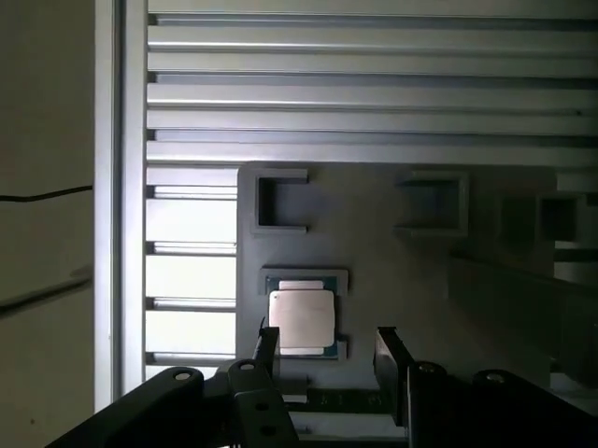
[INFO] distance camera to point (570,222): 214 mm
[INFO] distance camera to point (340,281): 240 mm
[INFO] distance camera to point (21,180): 1073 mm
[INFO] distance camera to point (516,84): 252 mm
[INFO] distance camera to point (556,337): 132 mm
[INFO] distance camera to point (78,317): 1092 mm
